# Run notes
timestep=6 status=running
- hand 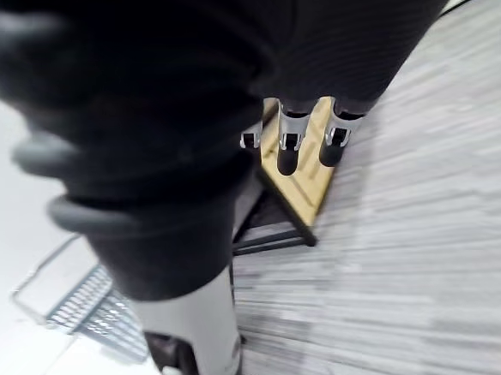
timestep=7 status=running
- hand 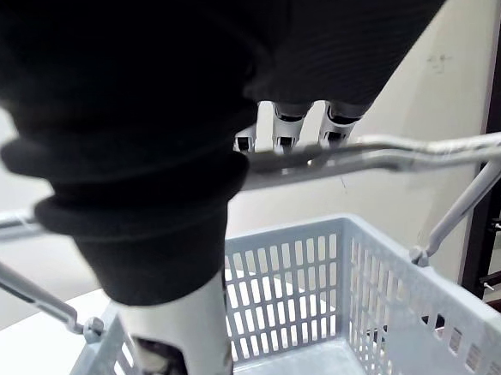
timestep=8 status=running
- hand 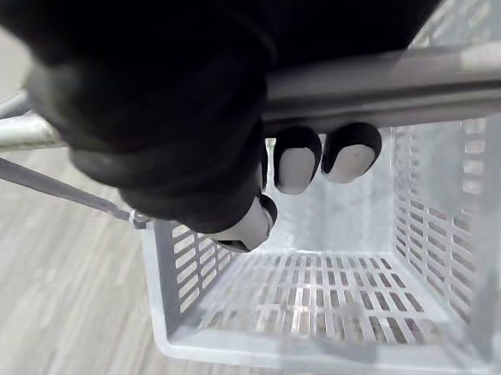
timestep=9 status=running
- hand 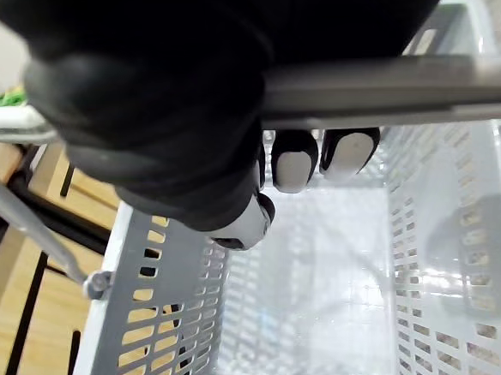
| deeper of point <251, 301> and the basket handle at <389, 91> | Point <251, 301> |
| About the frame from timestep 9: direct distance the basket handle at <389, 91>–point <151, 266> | 0.206 metres |
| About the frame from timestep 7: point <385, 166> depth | 0.103 metres |
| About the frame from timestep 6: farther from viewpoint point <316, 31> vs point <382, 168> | Point <382, 168> |
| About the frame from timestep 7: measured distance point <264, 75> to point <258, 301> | 0.304 metres |
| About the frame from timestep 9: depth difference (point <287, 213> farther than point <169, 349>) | 0.121 metres |
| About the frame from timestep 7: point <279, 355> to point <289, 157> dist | 0.317 metres |
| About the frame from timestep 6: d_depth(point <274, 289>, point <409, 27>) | 0.830 metres |
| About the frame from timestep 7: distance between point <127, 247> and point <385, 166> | 0.096 metres |
